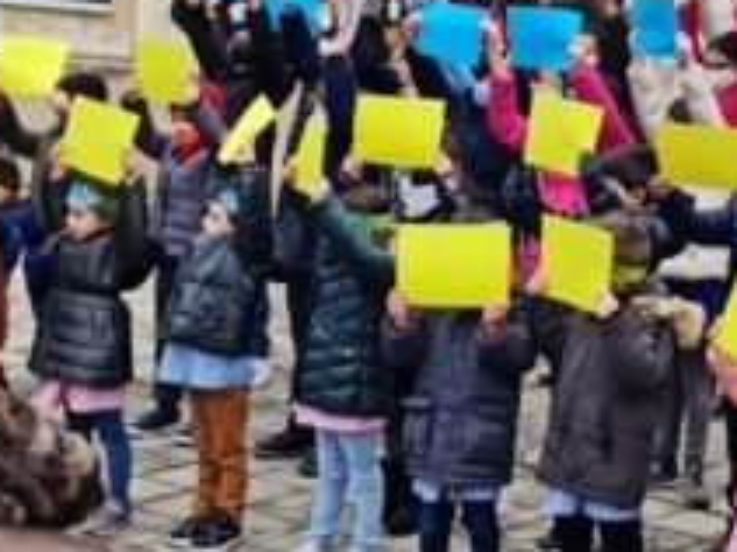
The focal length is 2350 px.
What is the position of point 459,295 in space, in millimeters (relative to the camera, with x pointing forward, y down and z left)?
(6350, 52, -246)

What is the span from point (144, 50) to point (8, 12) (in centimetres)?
840

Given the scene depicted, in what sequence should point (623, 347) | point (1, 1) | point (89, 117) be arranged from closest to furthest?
1. point (623, 347)
2. point (89, 117)
3. point (1, 1)

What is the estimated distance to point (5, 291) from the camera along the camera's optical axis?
2521 mm

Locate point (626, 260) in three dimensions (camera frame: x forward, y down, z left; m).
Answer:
(6.46, -0.04, -0.71)

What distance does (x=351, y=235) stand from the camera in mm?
7099

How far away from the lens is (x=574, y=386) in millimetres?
6396

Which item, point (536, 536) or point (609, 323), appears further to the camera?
point (536, 536)

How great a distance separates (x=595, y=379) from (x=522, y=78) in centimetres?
321

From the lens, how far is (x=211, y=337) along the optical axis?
7560 millimetres

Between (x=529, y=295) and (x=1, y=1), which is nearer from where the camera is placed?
(x=529, y=295)

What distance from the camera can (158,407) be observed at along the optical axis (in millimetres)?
9653

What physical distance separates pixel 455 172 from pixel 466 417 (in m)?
1.94

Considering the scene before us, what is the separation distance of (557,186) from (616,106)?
1.61 m

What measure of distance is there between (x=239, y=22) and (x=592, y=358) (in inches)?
186

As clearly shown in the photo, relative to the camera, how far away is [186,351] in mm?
7639

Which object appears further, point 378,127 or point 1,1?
point 1,1

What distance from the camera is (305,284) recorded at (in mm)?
8286

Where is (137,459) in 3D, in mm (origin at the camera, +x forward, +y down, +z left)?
(9107, 701, 876)

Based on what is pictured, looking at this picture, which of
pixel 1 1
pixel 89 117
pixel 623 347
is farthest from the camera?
pixel 1 1

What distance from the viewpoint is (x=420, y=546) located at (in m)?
7.05

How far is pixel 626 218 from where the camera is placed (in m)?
6.55

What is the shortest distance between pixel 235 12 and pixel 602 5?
5.81ft
